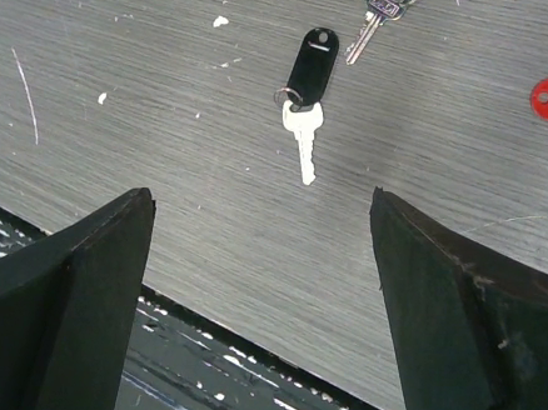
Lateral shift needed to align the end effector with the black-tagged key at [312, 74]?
Right: 2.9 cm
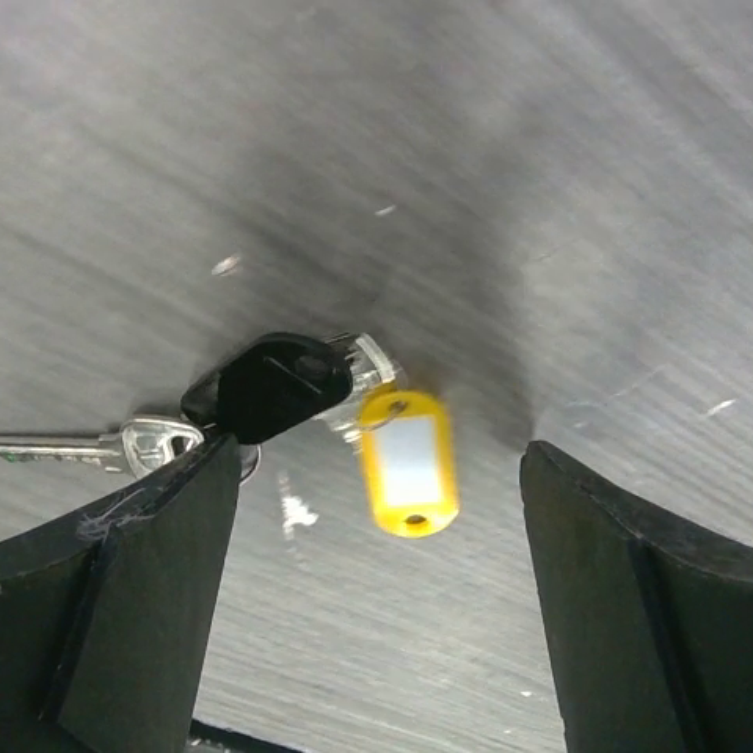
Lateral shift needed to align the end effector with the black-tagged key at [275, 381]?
Left: 2.3 cm
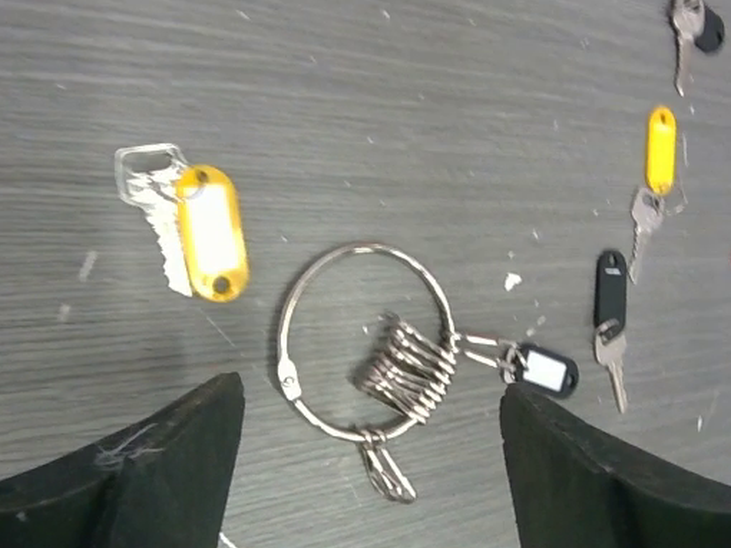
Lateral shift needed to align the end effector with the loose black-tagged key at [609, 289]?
Right: 12.6 cm
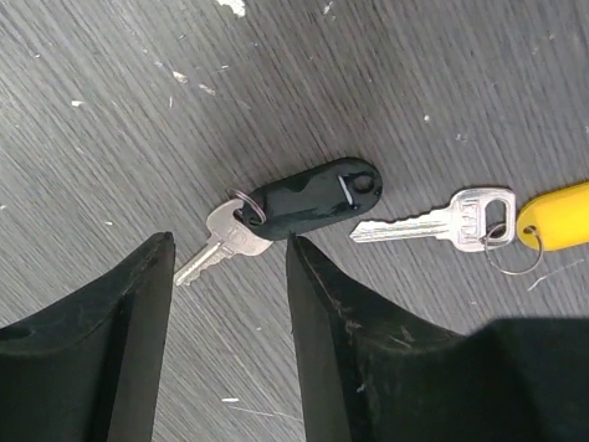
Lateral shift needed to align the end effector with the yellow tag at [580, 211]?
Right: 11.0 cm
